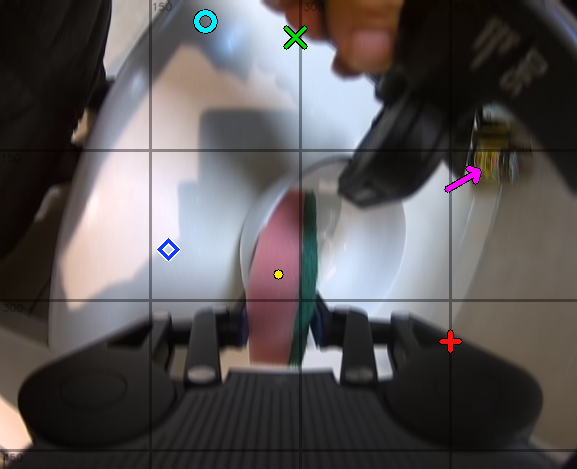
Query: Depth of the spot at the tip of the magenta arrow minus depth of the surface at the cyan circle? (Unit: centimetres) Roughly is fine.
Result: 23
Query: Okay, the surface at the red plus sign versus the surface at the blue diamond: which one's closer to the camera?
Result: surface at the red plus sign
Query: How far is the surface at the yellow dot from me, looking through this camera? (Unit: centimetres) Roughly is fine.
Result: 11
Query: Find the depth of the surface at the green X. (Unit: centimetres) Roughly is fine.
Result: 21
